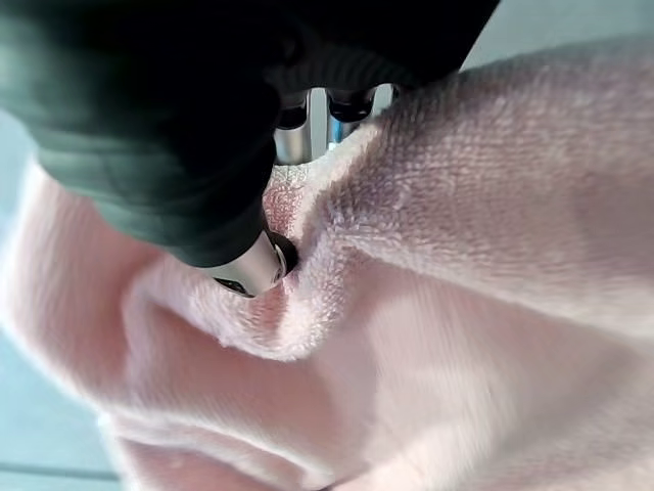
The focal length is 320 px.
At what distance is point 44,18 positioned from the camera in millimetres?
44

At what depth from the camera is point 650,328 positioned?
0.12 m

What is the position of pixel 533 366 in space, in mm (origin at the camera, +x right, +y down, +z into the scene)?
(102, 49, 149)

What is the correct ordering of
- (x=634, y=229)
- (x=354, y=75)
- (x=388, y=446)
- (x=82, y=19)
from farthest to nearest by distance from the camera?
1. (x=388, y=446)
2. (x=634, y=229)
3. (x=354, y=75)
4. (x=82, y=19)

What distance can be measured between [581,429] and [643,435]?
0.03 metres

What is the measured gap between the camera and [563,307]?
0.13 m

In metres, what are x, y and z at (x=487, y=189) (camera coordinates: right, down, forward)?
(0.063, -0.025, 0.115)

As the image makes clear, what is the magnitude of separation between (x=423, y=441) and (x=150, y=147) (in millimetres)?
199

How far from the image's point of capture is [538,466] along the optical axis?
16.2 cm

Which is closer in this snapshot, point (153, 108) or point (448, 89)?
point (153, 108)

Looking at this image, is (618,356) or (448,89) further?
(618,356)

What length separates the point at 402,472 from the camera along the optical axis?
0.610ft

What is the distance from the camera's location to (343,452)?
199mm

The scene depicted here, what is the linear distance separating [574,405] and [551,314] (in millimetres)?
55

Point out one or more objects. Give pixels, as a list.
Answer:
- fabric (459,339)

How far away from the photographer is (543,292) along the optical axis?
12.7 cm

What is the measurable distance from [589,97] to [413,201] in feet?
0.18

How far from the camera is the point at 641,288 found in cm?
11.8
